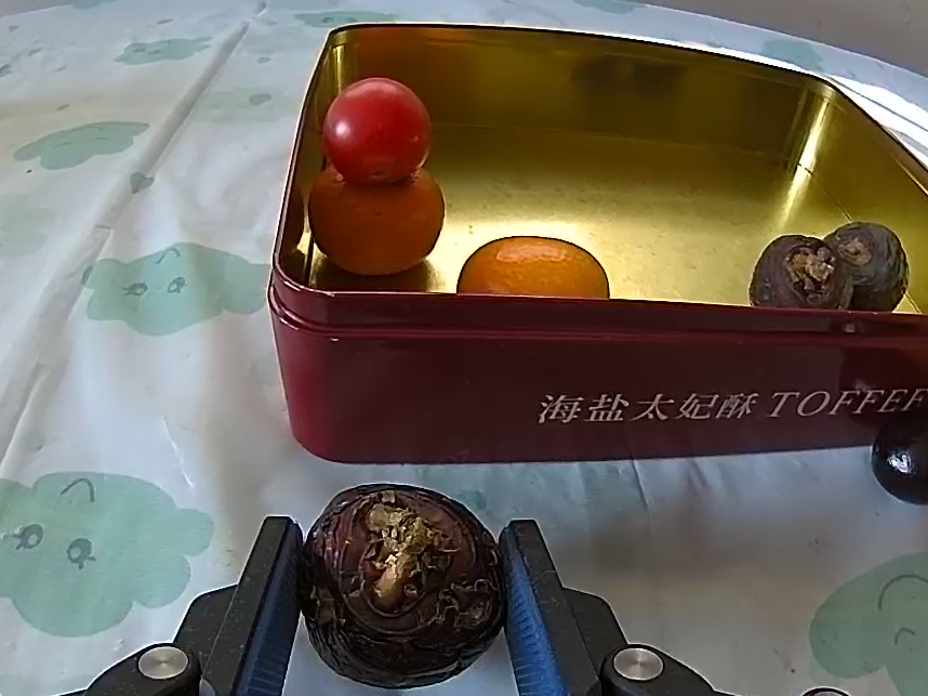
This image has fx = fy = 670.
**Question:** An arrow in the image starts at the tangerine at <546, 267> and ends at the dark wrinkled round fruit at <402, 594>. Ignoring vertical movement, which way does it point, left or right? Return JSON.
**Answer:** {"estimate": "left"}

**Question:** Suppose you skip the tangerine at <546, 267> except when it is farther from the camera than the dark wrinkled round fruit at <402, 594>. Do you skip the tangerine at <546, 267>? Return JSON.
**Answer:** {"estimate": "no"}

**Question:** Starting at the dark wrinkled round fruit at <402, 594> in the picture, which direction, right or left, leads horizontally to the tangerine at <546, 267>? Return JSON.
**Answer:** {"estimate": "right"}

